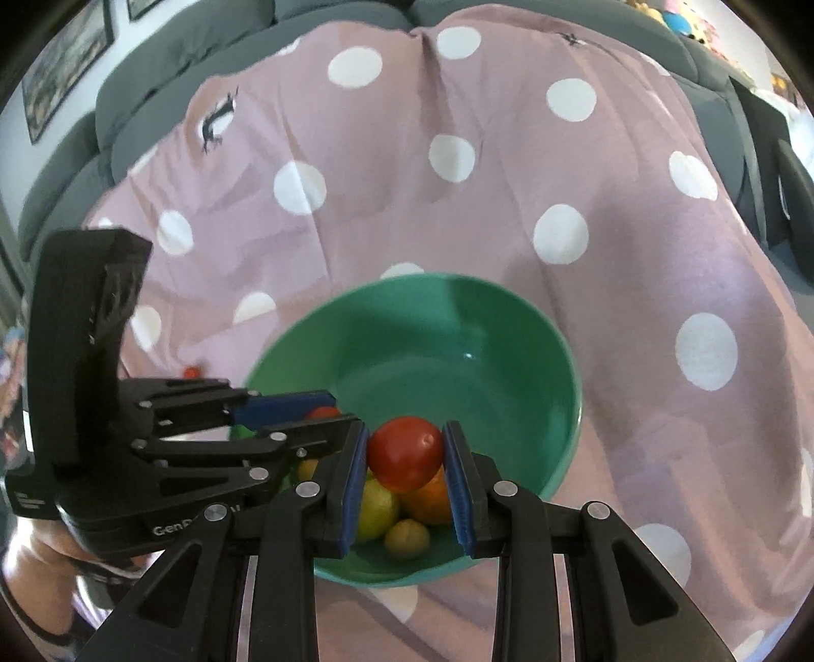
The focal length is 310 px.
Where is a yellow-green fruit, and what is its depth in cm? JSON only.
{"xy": [408, 539], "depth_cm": 15.1}
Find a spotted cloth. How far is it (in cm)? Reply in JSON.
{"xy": [521, 150], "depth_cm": 30.2}
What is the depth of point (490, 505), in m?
0.075
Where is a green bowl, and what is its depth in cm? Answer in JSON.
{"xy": [439, 348], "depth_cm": 25.5}
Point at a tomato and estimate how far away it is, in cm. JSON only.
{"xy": [405, 451], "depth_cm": 10.7}
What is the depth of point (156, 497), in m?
0.066
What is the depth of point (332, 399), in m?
0.178
